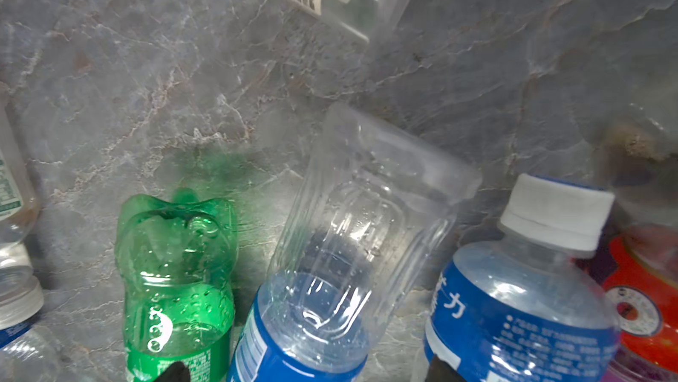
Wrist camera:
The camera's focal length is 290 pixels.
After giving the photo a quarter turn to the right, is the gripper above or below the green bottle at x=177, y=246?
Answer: below
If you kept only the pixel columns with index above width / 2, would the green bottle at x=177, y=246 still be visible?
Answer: no
